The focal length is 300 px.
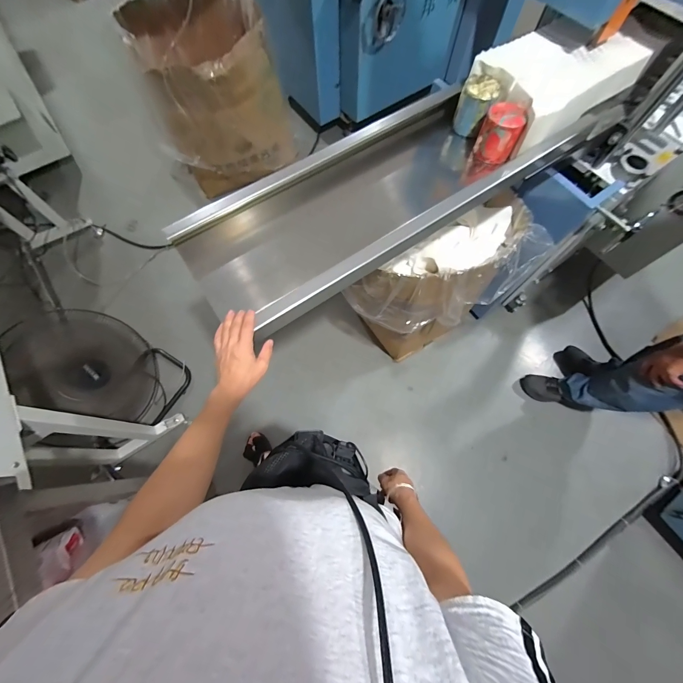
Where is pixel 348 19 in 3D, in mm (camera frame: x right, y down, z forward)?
(34, -1538, 1452)

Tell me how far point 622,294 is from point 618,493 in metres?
0.921

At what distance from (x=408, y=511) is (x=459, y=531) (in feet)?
2.976

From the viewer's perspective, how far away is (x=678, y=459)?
1245 mm

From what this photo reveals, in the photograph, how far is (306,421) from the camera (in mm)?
1447

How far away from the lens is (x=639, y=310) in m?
1.432

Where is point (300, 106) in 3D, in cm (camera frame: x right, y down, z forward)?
(-26.0, -148.5, 192.3)

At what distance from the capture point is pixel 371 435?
1426mm

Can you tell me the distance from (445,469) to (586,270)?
1.186 metres

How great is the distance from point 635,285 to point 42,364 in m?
2.463

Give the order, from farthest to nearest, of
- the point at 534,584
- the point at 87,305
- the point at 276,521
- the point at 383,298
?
the point at 87,305 > the point at 534,584 > the point at 383,298 > the point at 276,521

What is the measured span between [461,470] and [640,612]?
715 mm

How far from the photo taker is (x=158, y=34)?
1.493m

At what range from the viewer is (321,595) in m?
0.213

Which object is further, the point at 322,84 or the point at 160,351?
the point at 322,84

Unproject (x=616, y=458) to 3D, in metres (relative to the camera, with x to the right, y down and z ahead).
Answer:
(1.112, 0.472, 1.229)

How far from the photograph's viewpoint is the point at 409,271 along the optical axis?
3.262 ft

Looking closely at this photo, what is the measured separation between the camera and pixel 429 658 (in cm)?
18.0

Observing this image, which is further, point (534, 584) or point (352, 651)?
point (534, 584)

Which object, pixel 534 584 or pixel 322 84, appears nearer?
pixel 534 584

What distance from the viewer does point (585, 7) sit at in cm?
64.2

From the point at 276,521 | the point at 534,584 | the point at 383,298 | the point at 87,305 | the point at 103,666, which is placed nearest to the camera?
the point at 103,666

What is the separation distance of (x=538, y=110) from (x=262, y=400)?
1.363 m
